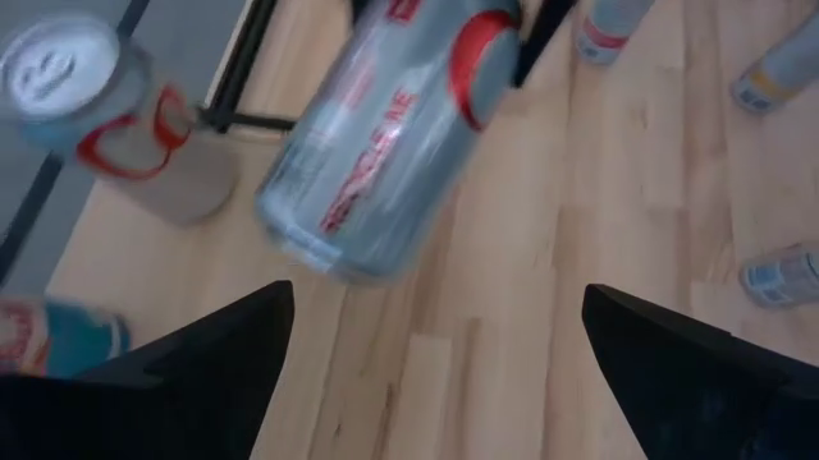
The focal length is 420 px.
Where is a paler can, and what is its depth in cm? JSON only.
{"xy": [92, 104], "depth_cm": 17.2}
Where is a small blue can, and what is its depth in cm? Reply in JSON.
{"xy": [60, 337], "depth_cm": 20.2}
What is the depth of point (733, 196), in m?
0.45
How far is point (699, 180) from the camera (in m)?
0.46
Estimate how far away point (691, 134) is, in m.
0.48
